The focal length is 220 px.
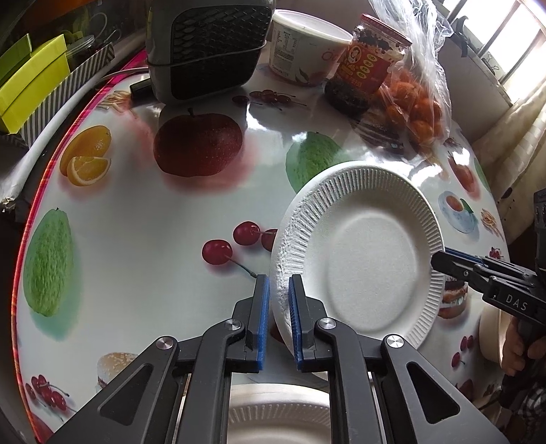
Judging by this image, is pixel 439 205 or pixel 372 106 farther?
pixel 372 106

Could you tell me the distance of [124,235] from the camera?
0.436ft

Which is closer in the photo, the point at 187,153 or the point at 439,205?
the point at 187,153

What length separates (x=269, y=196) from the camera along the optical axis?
0.171m

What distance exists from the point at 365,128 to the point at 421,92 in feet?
0.385

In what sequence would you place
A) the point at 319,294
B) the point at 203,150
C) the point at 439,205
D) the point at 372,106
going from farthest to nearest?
the point at 372,106 > the point at 439,205 > the point at 203,150 > the point at 319,294

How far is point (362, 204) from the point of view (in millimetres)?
157

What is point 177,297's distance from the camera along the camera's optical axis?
5.02 inches

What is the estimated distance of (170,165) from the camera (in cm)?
16.3

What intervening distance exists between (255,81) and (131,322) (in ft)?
0.922

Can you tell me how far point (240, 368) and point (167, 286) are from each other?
88mm

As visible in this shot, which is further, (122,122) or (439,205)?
(439,205)

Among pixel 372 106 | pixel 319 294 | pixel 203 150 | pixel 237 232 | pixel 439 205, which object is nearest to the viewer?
pixel 319 294

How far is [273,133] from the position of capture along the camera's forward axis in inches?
7.91

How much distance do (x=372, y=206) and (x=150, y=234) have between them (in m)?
0.168

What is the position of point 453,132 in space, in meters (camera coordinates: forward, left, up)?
(0.344, -0.411, 0.207)

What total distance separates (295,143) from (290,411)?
214 mm

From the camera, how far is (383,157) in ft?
0.754

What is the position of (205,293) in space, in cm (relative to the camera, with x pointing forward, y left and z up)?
(13.3, 4.4, -4.6)

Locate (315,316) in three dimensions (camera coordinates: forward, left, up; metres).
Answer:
(0.085, -0.018, -0.039)

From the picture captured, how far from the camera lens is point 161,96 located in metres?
0.166

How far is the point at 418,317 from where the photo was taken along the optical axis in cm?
14.6
